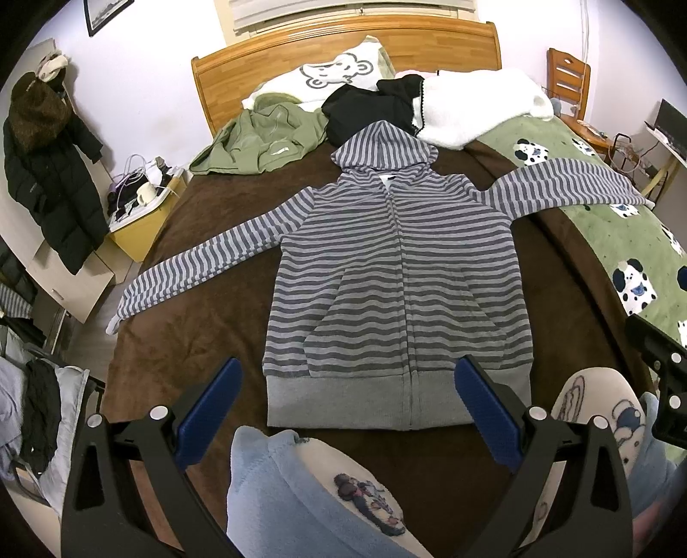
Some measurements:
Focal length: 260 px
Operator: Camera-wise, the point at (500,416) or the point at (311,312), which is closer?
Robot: the point at (500,416)
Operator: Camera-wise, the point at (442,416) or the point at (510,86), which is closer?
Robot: the point at (442,416)
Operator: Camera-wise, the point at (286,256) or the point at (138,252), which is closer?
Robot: the point at (286,256)
